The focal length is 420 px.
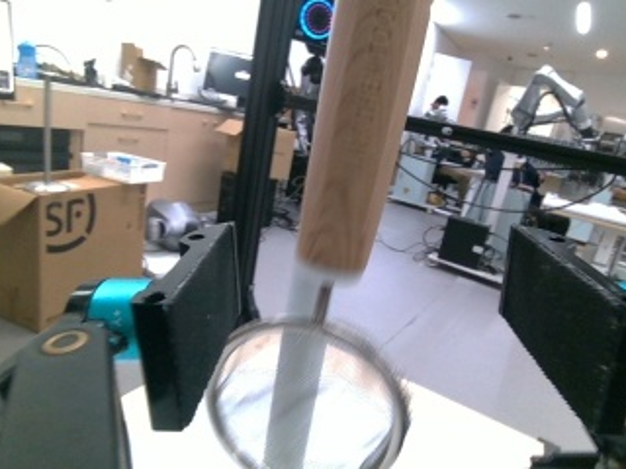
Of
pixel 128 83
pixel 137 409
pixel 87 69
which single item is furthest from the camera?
pixel 128 83

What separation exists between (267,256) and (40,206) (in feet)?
5.145

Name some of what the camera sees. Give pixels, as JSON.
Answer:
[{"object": "handle", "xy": [360, 137]}, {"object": "mesh bowl", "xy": [308, 401]}]

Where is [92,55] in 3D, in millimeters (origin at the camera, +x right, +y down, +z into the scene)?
(-1428, -1166, 2787)

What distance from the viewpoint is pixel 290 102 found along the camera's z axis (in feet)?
4.260

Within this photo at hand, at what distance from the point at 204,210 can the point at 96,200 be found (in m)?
1.622

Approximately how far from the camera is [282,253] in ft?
9.671

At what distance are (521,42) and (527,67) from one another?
0.291 m

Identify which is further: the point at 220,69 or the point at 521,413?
the point at 220,69

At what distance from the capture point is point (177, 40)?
3.244 meters

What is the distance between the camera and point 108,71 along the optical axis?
9.450 feet

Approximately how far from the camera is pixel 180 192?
3014 mm

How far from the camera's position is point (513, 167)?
338.3cm

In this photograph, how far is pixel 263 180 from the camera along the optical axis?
1.409 m

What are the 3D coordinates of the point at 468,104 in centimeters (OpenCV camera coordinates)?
(186.5, -155.8, 498.2)

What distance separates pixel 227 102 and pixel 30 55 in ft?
4.626

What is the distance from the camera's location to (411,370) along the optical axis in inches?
75.16

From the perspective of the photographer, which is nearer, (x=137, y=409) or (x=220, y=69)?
(x=137, y=409)
